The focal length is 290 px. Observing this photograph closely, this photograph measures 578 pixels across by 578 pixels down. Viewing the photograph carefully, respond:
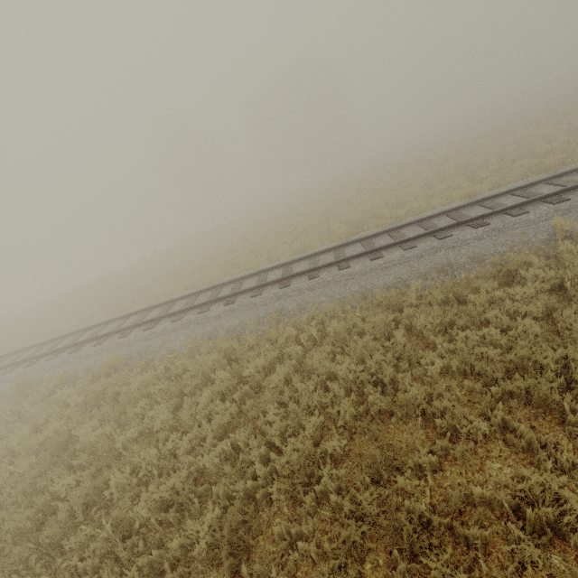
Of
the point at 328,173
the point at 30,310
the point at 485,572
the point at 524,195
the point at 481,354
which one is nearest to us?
the point at 485,572

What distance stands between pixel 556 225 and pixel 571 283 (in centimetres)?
179

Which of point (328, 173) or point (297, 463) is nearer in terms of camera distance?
point (297, 463)

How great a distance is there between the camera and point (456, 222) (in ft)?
30.3

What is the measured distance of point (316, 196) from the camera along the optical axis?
89.4ft

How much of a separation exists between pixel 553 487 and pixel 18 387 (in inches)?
570

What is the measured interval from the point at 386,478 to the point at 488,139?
27.6 meters

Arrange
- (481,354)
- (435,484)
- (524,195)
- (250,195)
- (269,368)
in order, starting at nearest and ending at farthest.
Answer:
(435,484)
(481,354)
(269,368)
(524,195)
(250,195)

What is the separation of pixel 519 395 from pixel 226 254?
59.6 feet

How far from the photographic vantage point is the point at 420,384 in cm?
497

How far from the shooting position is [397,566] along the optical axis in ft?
11.1

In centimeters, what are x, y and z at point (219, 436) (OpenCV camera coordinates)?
(-145, 306, 599)

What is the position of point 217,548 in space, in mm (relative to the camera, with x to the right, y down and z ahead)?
(-1045, 3780, 4207)

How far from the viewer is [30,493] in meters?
6.18

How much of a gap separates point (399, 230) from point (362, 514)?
30.3 feet

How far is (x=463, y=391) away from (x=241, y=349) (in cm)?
534

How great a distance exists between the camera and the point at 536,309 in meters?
5.67

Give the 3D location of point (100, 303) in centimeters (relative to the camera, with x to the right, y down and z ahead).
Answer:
(-1320, 104, 2027)

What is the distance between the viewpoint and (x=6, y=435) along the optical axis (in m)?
8.88

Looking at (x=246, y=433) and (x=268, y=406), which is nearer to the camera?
(x=246, y=433)

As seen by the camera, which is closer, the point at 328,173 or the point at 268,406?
the point at 268,406
